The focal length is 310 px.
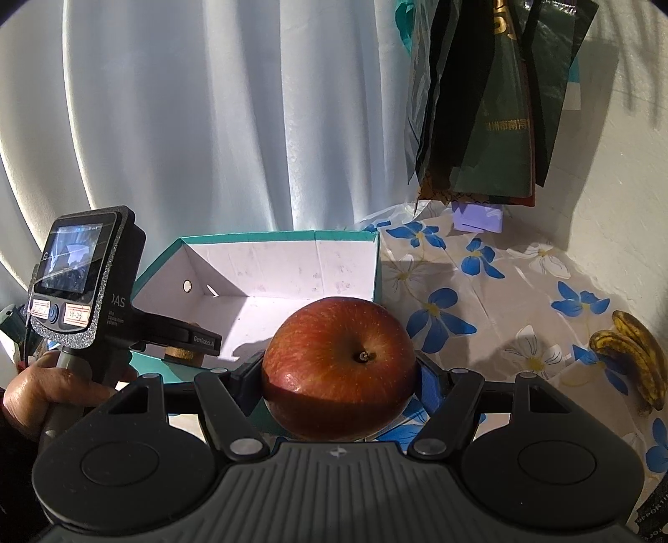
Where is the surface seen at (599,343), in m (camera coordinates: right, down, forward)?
(0.323, 0.076, 0.277)

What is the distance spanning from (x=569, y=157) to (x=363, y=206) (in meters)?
0.391

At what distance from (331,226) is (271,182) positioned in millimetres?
145

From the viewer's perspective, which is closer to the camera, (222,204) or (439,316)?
(439,316)

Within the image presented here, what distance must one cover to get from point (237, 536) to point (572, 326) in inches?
17.42

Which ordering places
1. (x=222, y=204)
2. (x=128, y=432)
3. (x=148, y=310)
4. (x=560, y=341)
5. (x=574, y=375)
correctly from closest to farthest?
(x=128, y=432)
(x=574, y=375)
(x=560, y=341)
(x=148, y=310)
(x=222, y=204)

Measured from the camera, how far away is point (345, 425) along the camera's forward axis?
0.320 feet

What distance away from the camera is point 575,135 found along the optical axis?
13.41 inches

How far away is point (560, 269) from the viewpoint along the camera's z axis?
0.415 metres

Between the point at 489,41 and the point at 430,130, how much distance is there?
127 mm

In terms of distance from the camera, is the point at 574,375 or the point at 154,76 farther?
the point at 154,76

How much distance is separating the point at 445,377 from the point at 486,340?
0.284m

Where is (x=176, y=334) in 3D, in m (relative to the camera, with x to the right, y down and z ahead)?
(-0.107, 0.036, 0.185)

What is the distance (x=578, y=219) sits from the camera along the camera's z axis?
398 millimetres

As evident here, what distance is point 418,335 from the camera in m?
0.355

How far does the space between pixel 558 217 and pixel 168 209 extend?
0.668 m

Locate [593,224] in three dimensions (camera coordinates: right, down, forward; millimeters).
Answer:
(413, -91, 371)

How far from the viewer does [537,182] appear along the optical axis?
31.8cm

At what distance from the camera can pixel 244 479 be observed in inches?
1.79

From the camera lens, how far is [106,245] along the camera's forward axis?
0.130 m

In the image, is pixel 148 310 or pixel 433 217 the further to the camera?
pixel 433 217

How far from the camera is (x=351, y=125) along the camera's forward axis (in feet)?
1.536

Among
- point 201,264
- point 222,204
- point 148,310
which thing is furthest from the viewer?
point 222,204
